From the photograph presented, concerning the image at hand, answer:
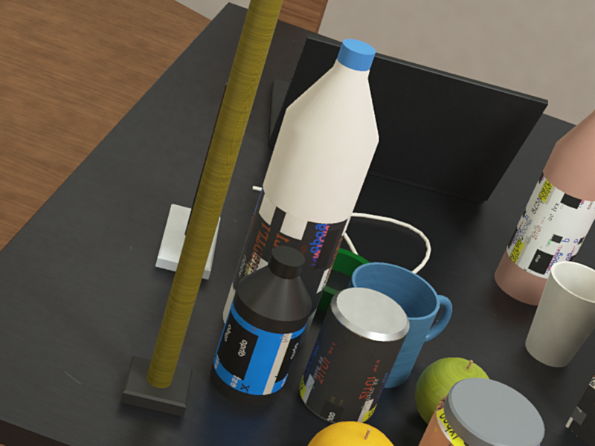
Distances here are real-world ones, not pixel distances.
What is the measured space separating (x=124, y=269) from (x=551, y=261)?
49.1 cm

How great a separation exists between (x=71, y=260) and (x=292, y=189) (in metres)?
0.265

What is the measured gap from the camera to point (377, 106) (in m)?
1.300

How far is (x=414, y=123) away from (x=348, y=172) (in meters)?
0.421

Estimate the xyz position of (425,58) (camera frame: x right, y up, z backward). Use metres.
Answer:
(0.453, 0.585, -3.673)

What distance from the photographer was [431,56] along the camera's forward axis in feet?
11.994

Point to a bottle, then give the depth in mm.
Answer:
(262, 331), 896 mm

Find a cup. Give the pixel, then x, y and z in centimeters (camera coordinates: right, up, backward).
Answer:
(563, 314), at (28.1, -9.7, -109.4)

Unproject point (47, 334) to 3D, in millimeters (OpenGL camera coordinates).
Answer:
(-228, -102, -944)

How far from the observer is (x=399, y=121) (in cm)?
131.6

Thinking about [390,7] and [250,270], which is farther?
[390,7]

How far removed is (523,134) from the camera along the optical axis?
131.3cm

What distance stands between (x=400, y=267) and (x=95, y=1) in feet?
10.380

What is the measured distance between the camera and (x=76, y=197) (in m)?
1.147

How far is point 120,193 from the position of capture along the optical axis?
1179 millimetres

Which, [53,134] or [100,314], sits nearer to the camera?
[100,314]

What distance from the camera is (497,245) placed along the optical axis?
1.331 meters

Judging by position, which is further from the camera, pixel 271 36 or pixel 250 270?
pixel 250 270

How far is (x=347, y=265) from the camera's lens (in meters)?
1.167
